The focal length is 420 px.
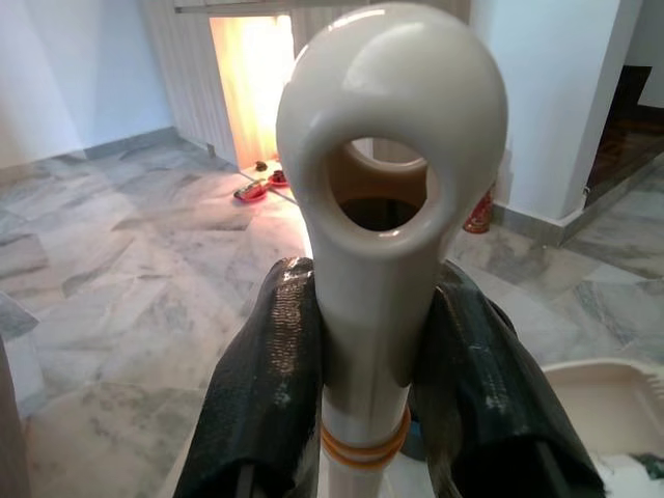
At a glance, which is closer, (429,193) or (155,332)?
(429,193)

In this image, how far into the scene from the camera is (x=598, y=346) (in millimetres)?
1049

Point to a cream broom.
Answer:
[389, 136]

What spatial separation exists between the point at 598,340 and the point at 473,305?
120.3 cm

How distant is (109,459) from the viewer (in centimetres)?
89.8

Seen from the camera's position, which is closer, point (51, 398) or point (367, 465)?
point (367, 465)

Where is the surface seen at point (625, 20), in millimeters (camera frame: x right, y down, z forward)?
(729, -576, 1070)

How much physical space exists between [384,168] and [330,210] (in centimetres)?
1.4

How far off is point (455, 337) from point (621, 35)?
138.1 centimetres

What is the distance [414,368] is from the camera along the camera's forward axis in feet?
0.268

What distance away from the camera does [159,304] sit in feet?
4.291

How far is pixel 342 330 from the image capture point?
73 millimetres

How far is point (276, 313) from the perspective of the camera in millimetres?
69

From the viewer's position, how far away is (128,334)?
120.4cm

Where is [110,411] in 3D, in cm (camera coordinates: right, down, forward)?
(-52.9, 38.3, 99.2)

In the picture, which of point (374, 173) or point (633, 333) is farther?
point (633, 333)

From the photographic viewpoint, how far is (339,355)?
0.078 metres
